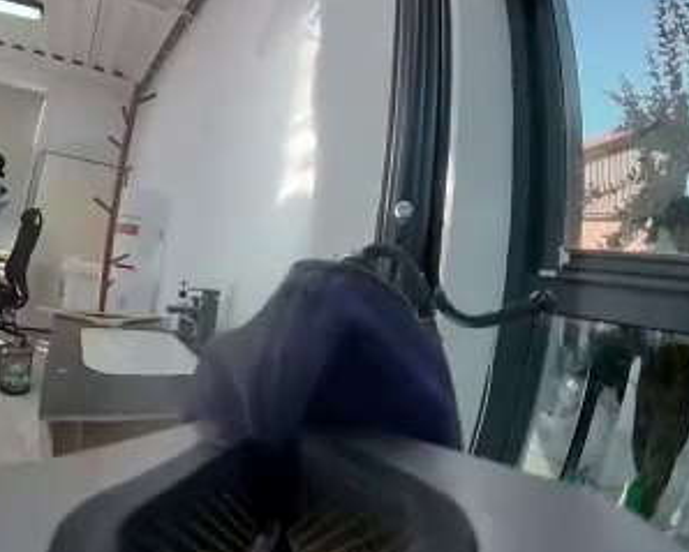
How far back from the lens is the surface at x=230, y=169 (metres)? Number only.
1.06
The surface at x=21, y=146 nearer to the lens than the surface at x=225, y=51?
no
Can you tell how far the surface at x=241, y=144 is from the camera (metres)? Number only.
1.02
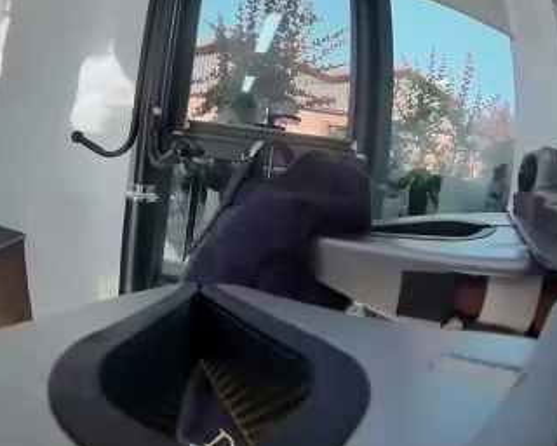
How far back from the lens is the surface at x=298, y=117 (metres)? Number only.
0.90
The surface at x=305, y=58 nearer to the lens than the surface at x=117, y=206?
no
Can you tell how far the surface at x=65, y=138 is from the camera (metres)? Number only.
0.47
